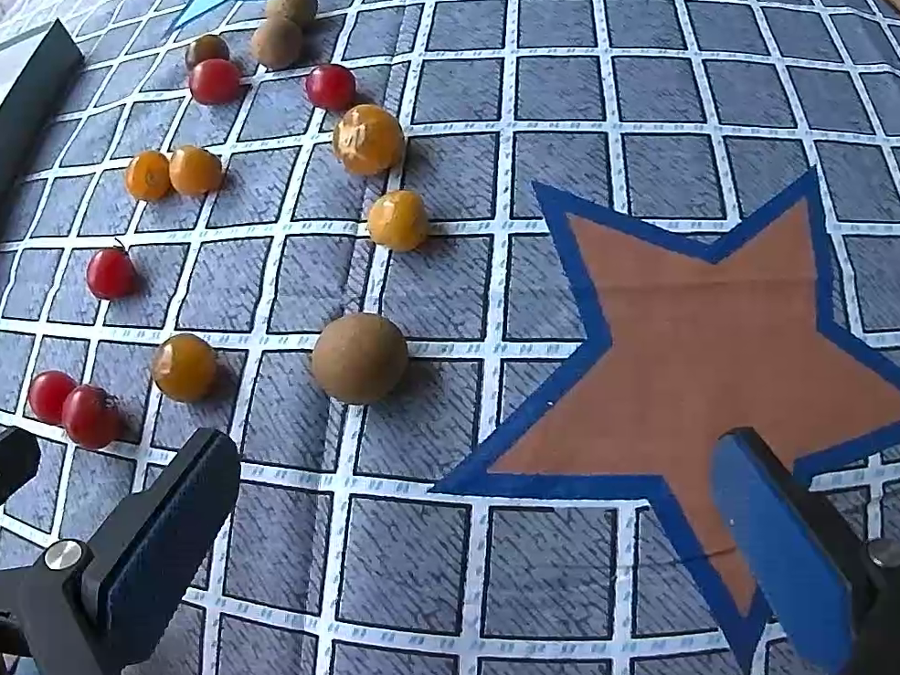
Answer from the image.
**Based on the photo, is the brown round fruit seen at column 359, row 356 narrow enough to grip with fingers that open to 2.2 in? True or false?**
true

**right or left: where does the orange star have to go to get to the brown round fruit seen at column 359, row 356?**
left

